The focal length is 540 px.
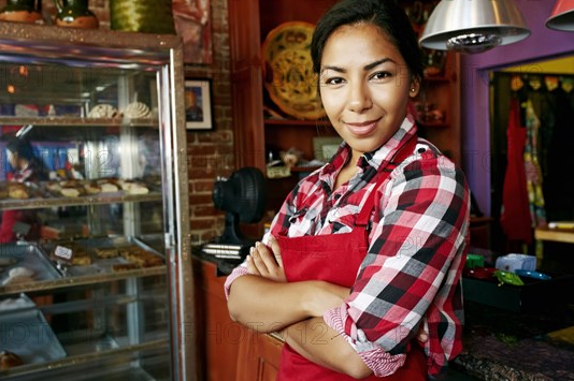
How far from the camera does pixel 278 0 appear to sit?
3830mm

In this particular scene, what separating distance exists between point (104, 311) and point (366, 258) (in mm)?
2481

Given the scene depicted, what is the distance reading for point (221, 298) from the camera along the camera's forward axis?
2669mm

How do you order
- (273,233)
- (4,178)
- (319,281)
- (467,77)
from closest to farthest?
(319,281)
(273,233)
(4,178)
(467,77)

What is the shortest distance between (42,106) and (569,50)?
4137 millimetres

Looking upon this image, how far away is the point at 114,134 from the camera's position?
9.47 ft

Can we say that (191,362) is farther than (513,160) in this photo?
No

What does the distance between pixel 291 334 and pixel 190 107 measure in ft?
8.29

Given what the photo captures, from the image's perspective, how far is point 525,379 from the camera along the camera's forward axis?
42.8 inches

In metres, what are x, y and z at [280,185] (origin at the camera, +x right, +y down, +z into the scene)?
(-0.05, -0.04, 3.81)

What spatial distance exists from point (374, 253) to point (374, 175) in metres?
0.20

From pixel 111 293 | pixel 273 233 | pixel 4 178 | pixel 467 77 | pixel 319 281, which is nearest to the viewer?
pixel 319 281

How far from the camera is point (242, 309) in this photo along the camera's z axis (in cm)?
121

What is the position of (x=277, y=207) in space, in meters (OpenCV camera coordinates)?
(-0.06, 0.12, 3.83)

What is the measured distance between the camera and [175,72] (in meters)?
2.68

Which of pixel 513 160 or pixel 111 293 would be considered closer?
pixel 111 293

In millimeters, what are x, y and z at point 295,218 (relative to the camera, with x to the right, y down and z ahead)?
(19, 67, 1294)

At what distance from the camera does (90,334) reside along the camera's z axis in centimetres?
301

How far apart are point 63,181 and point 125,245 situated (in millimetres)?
505

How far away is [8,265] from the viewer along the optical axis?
2.62m

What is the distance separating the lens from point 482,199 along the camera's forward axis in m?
5.58

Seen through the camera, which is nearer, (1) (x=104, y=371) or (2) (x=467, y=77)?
(1) (x=104, y=371)

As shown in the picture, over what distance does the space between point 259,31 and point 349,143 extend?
2.52 metres
